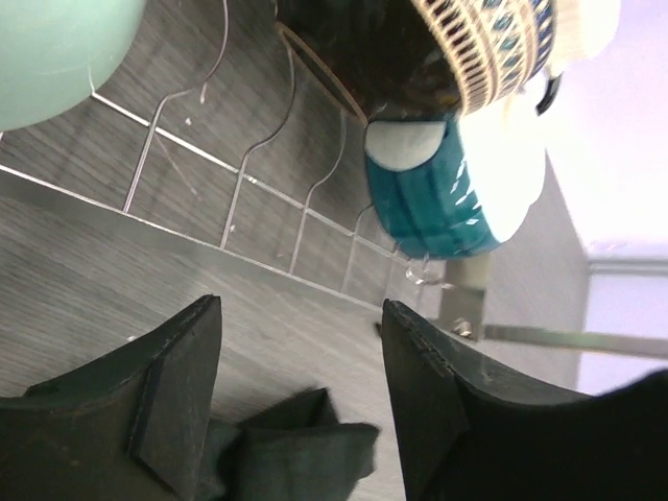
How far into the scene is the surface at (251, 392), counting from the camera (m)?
0.237 m.

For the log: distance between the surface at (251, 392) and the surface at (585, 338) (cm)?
18.4 cm.

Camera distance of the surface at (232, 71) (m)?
0.228 m.

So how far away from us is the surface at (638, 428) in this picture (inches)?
1.6 in.

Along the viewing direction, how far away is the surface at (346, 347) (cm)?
30.2 cm.

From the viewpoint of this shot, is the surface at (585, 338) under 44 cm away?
Yes.

